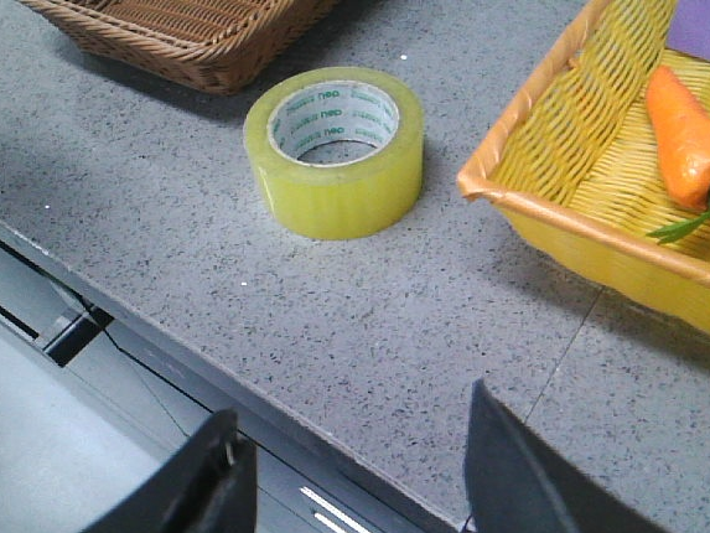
[request] Which way should I slide the picture under the crop box to centre the yellow basket seen at column 566, row 160, right or left?
[reply] Left.
[request] Suppose this picture is shown in an ordinary, unmirrored preview. Does the carrot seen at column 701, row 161 appear on the right or left side of the tape?
[reply] Right.
[request] If the carrot were slid sideways to the farther side edge of the photo, which edge would it reach, right or left?
[reply] Left.
